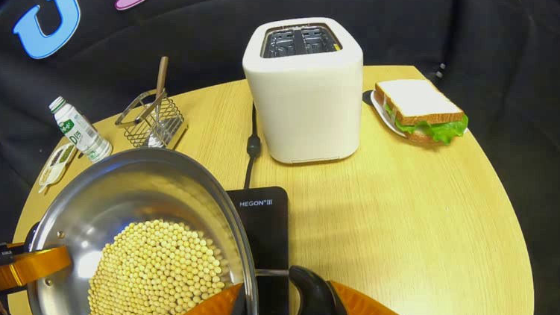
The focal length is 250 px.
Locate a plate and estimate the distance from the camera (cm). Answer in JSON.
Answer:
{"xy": [386, 118], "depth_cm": 33.4}

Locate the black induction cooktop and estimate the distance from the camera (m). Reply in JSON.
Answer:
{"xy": [265, 228], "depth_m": 0.216}

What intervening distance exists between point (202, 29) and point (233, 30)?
84 mm

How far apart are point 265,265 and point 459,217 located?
0.229 meters

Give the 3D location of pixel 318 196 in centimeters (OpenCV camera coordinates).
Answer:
(4.6, 5.3, 28.1)

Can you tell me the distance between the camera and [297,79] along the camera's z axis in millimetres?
216

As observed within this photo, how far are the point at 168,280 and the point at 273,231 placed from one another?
109 mm

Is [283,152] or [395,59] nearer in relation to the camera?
[283,152]

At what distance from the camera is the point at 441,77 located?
661mm

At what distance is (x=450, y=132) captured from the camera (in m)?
0.262

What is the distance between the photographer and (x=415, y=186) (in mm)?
261

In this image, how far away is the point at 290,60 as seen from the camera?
0.679 feet

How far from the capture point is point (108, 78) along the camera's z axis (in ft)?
1.952

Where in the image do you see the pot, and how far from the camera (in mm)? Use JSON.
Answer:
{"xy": [119, 198], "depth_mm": 205}

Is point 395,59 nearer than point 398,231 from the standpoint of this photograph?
No

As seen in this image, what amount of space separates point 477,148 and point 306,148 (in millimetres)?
265

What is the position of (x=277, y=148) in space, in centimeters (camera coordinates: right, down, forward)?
(-0.3, -1.3, 30.0)

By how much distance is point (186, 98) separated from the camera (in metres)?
0.559

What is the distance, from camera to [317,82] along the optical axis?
21.8cm

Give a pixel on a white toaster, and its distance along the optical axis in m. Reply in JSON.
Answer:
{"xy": [304, 93], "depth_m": 0.229}
